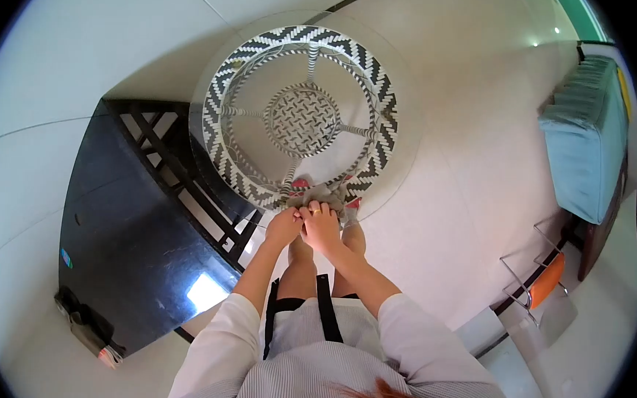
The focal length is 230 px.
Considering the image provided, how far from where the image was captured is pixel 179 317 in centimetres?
51.9

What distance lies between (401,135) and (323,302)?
2.938 ft

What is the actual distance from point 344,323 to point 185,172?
0.53m

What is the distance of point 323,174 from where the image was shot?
1.12 meters

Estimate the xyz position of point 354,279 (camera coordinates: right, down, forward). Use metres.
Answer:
(0.067, 0.149, 0.398)

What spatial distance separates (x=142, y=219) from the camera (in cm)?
41.7

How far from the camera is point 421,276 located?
1356mm

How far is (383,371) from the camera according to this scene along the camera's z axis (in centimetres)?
21.8

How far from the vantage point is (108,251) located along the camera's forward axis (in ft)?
1.54

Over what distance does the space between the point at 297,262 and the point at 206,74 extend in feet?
2.03

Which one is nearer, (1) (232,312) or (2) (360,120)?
(1) (232,312)

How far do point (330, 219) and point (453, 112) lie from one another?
3.248 feet

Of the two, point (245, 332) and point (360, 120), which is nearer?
point (245, 332)

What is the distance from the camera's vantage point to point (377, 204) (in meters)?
1.12

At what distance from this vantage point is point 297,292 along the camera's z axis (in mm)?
562

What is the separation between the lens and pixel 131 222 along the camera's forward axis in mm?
426

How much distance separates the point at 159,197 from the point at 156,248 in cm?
15.4

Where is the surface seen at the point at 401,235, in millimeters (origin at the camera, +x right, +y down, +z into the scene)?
(476, 205, 1226)

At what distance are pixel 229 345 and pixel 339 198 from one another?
398mm

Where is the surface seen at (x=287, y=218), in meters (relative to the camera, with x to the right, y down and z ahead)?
(-0.067, 0.042, 0.494)
